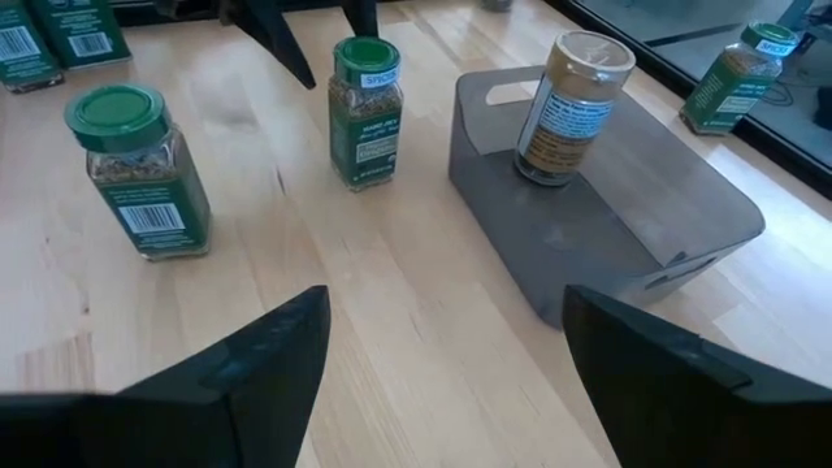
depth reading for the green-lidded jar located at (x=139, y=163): 22.0 cm
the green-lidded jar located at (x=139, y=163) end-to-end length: 10.6 cm
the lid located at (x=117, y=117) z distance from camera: 20.9 cm
